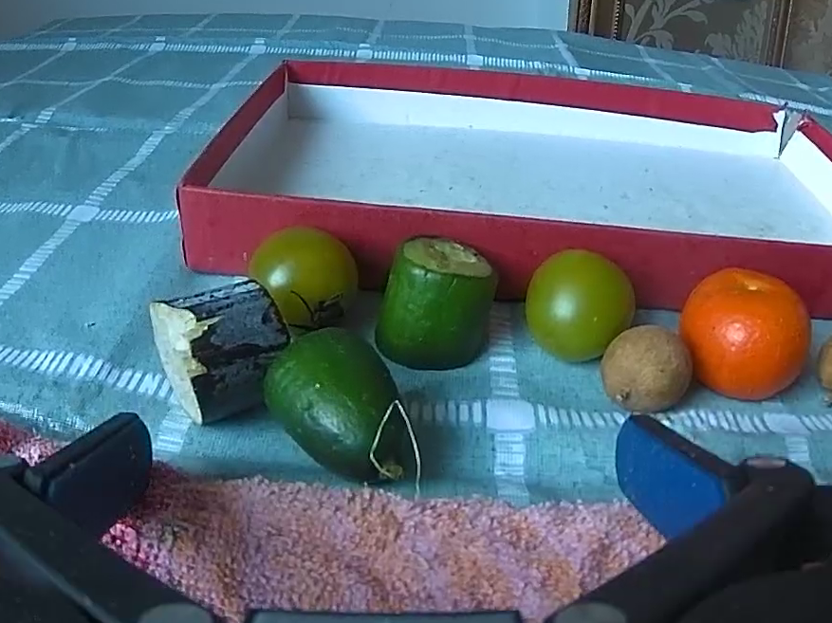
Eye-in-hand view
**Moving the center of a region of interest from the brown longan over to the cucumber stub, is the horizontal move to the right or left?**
left

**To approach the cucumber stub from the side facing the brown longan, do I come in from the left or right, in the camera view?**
right

